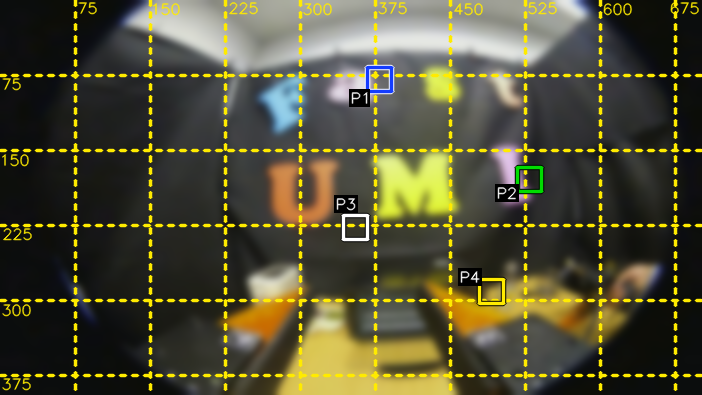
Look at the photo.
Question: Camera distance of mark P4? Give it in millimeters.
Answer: 597 millimeters

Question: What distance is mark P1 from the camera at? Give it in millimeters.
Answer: 896 millimeters

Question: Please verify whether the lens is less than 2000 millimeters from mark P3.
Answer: yep

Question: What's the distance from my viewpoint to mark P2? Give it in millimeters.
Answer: 689 millimeters

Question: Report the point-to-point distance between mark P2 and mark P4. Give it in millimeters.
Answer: 570 millimeters

